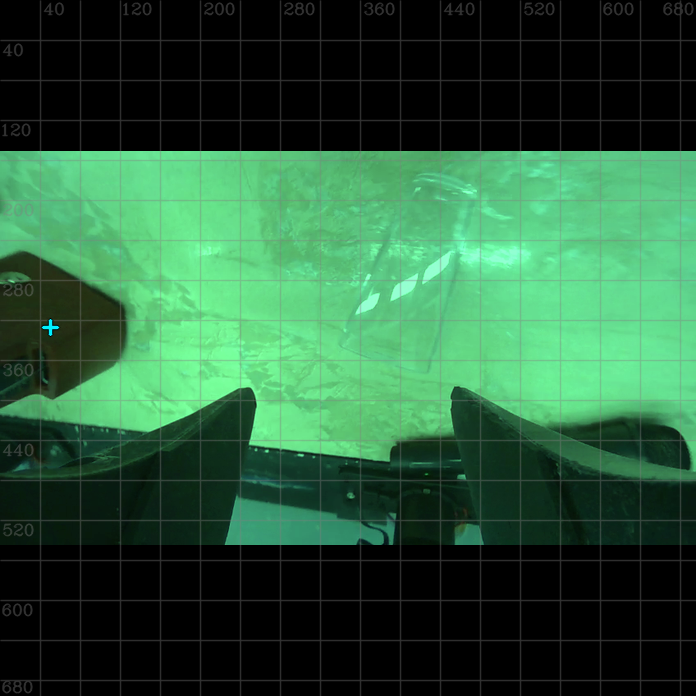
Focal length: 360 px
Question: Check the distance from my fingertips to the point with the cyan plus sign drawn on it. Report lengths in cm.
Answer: 28.6 cm

